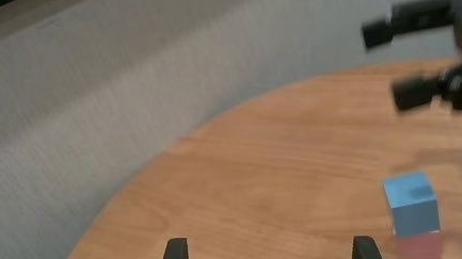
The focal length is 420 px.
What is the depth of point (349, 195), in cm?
38.4
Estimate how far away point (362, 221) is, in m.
0.355
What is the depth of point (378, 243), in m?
0.332
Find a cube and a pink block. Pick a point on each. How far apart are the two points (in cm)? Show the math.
Cube: at (411, 197), depth ≈ 28.0 cm
Pink block: at (423, 247), depth ≈ 29.9 cm
Difference across the image ≈ 4.2 cm
Depth difference = 29.9 − 28.0 = 1.9 cm
Distance = √(difference across the image² + depth difference²) = √(4.2² + 1.9²) = 4.6 cm
